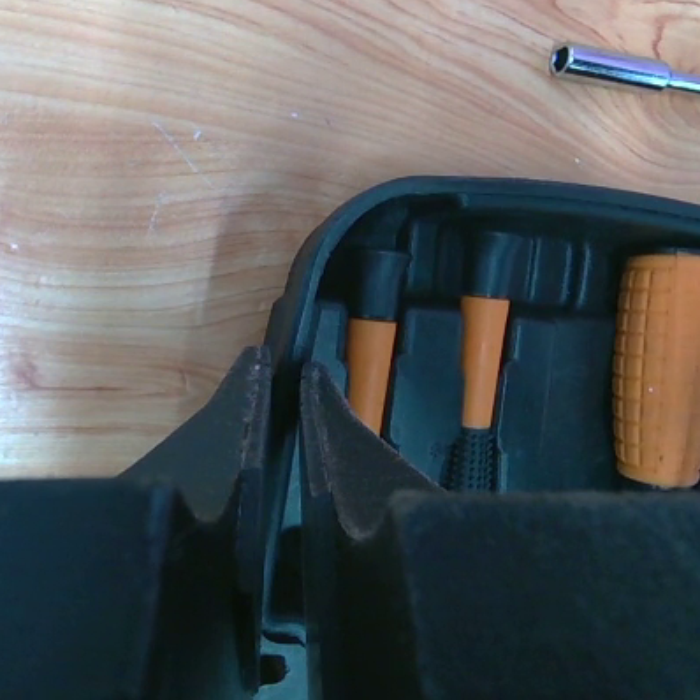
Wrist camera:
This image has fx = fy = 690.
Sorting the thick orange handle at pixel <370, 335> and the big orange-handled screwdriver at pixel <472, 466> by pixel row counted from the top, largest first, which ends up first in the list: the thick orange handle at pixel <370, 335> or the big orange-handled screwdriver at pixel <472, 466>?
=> the big orange-handled screwdriver
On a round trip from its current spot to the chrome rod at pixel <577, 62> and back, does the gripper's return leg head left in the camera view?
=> yes
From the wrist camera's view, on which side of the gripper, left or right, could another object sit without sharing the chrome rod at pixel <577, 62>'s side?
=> left
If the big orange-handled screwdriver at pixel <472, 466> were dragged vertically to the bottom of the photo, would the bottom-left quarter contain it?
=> no
